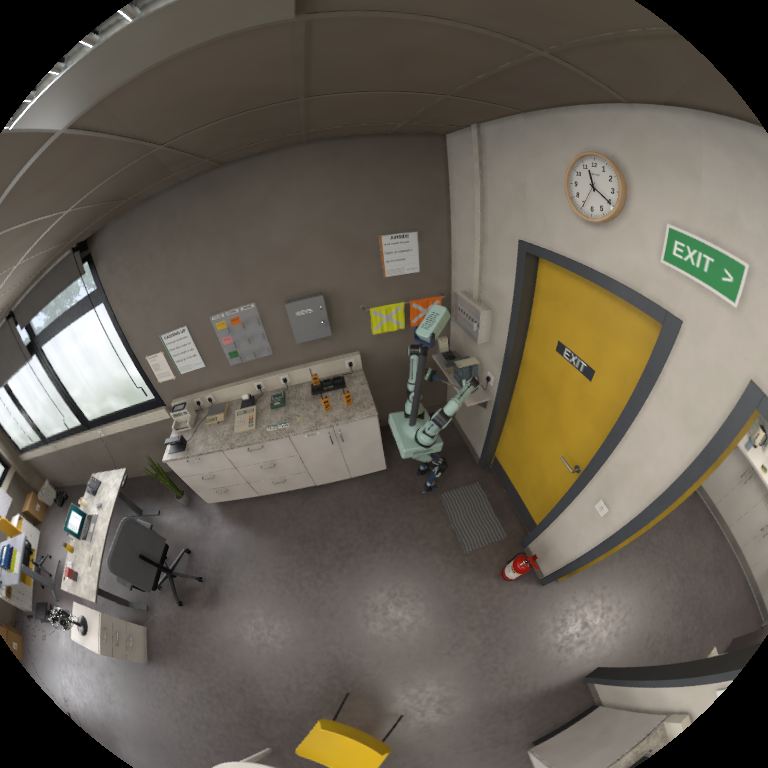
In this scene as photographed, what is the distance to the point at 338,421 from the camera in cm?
201.3

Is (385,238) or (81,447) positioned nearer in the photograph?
(385,238)

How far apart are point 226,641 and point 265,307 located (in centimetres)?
287.4

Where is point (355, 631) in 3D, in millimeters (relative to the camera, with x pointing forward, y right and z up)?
(1492, -216, -1874)

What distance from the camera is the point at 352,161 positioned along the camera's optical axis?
147.7 centimetres

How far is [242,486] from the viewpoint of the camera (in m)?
2.243

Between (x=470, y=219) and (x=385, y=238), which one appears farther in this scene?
(x=385, y=238)

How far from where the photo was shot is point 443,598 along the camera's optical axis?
5.415ft

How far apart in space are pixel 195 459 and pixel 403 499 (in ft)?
6.205

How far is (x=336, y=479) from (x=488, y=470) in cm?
148.6

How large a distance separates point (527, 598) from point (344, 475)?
196.9 cm

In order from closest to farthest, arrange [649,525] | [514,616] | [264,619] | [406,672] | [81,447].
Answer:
1. [649,525]
2. [406,672]
3. [514,616]
4. [264,619]
5. [81,447]

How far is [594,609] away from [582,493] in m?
1.386

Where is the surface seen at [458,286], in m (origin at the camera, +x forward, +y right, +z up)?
(2.158, 0.623, 0.815)

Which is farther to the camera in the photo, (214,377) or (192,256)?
(214,377)

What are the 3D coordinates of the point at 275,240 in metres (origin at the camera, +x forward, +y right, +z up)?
(1.701, -0.781, 1.033)

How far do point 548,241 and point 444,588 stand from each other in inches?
94.82

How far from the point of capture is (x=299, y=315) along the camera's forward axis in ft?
6.637

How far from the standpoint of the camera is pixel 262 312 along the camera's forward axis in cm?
200.7

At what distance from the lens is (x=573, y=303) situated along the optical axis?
112.8 cm

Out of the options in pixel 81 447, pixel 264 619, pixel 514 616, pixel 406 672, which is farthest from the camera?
pixel 81 447

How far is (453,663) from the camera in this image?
1.213 metres

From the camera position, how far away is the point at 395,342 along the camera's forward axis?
2506mm
